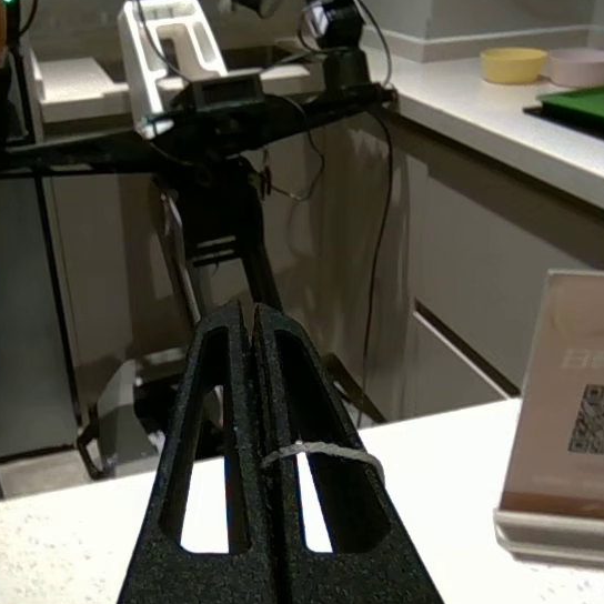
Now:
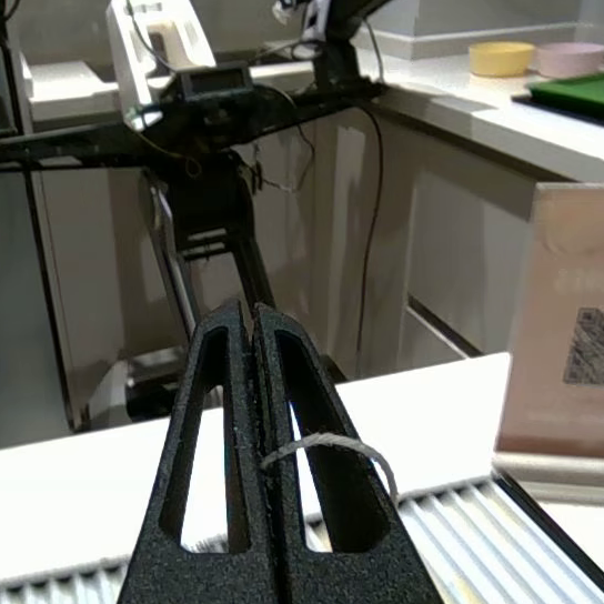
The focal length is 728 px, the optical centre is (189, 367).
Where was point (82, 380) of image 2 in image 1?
[91, 377]
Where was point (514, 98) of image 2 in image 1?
[525, 109]
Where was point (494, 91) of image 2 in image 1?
[506, 100]
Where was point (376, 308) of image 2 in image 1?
[384, 314]
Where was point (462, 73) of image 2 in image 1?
[474, 78]
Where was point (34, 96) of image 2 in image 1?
[45, 97]
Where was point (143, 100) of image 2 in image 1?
[155, 109]
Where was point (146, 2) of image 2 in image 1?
[157, 8]
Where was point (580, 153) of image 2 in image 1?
[590, 172]
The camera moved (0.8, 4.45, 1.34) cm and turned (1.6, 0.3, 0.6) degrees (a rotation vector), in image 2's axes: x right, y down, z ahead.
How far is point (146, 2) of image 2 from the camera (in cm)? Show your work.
Same point in image 1: (157, 8)
Lens distortion: small
With the camera's turn undone = (157, 8) rotated by (-1.6, -0.3, -0.6) degrees = (150, 33)
Shift in y = 33 - 2 = 31 px
Pixels from centre = 33 - 367 = -334 px
Depth = (focal length · move down - pixels from centre · move ahead) / shift = (728 · 4.45 - (-334) · 1.34) / 31 = (3239.6 - (-447.56)) / 31 = 3687.16 / 31 = 118.9 cm
